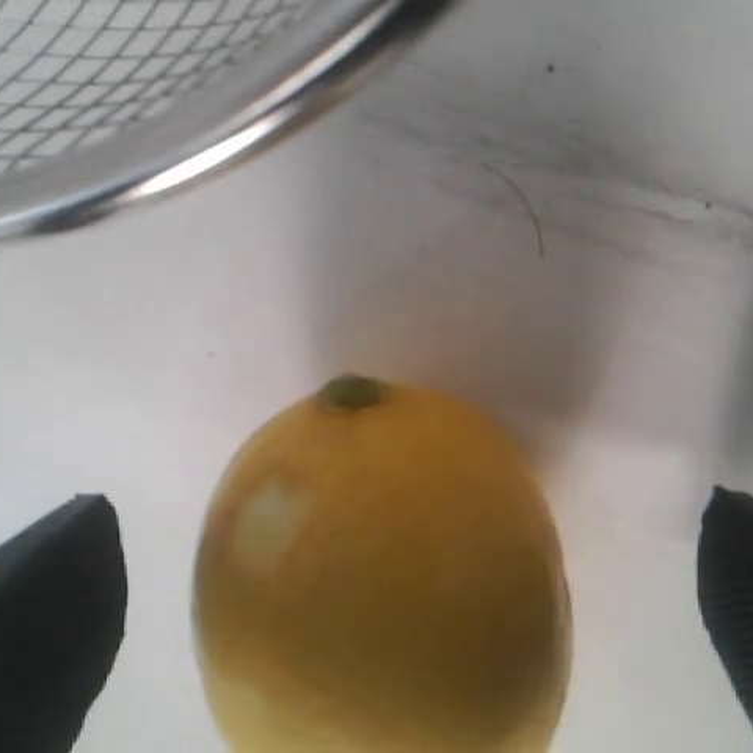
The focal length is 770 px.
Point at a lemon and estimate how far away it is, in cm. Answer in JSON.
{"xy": [381, 592], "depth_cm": 9.7}
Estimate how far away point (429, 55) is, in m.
0.127
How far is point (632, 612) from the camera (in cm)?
14.3
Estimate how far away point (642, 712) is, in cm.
14.8
